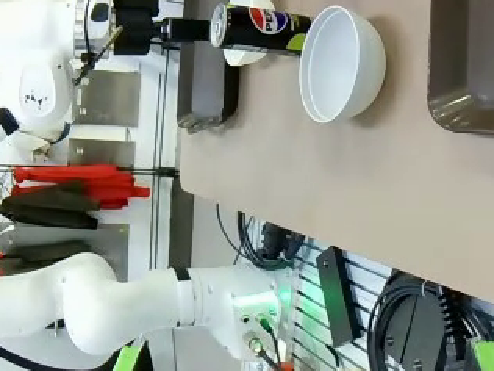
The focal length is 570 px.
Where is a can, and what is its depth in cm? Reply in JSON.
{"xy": [243, 27], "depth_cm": 60.9}
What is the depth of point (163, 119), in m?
4.116
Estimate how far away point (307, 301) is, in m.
0.961
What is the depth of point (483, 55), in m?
0.406
